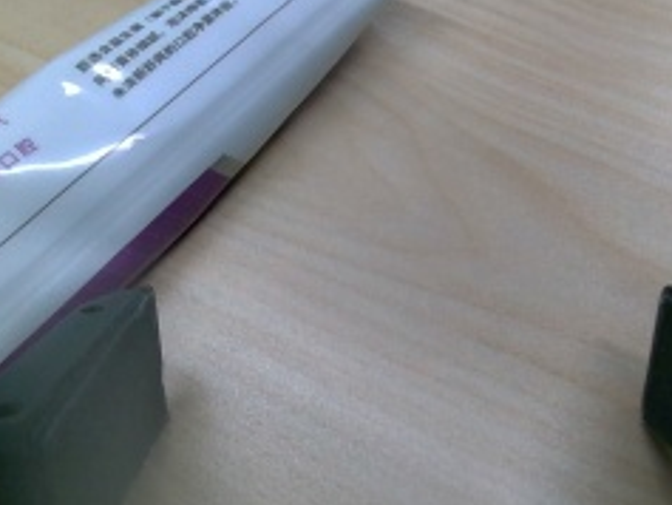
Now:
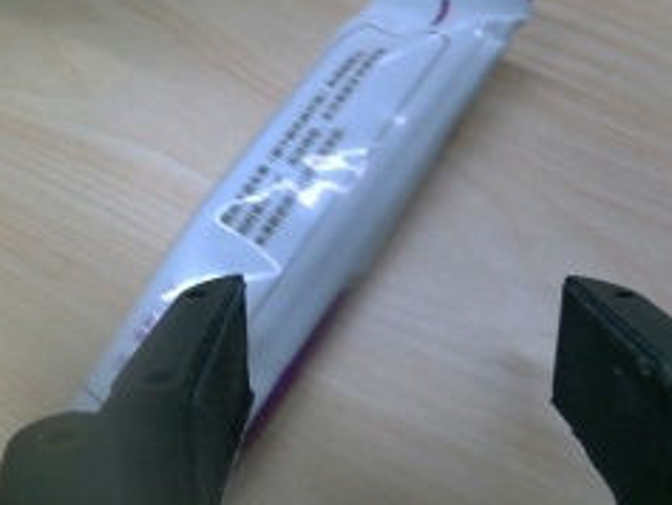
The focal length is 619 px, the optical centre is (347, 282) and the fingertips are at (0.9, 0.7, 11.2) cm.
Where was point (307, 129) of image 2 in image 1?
out of view
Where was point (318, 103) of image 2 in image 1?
out of view
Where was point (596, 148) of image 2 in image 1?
[506, 83]
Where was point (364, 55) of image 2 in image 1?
out of view
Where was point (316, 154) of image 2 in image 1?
[199, 19]
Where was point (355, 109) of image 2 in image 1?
out of view
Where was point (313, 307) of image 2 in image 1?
[173, 179]
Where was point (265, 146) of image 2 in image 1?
[141, 12]
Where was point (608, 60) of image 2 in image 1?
[516, 13]
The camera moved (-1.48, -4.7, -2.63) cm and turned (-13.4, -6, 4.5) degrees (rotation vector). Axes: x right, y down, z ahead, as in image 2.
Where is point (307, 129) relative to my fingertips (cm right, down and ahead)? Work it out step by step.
Same point in image 1: out of view, so can't triangulate
Depth by eye ≈ 13.3 cm
Right of the camera = (x − centre x) × depth / focal length = (307 − 347) × 13.3 / 619 = -0.9 cm
Down from the camera = (y − centre y) × depth / focal length = (129 − 282) × 13.3 / 619 = -3.3 cm
Offset = (right, down, depth) − fingertips = (-0.9, -3.3, 13.3) − (0.9, 0.7, 11.2) = (-1.8, -4.0, 2.1) cm
If I closed now, would that point be between the fingertips? no
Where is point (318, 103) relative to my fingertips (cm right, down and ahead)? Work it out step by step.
Same point in image 1: out of view, so can't triangulate
Depth by eye ≈ 13.5 cm
Right of the camera = (x − centre x) × depth / focal length = (318 − 347) × 13.5 / 619 = -0.6 cm
Down from the camera = (y − centre y) × depth / focal length = (103 − 282) × 13.5 / 619 = -3.9 cm
Offset = (right, down, depth) − fingertips = (-0.6, -3.9, 13.5) − (0.9, 0.7, 11.2) = (-1.5, -4.6, 2.3) cm
If I closed now, would that point be between the fingertips? no
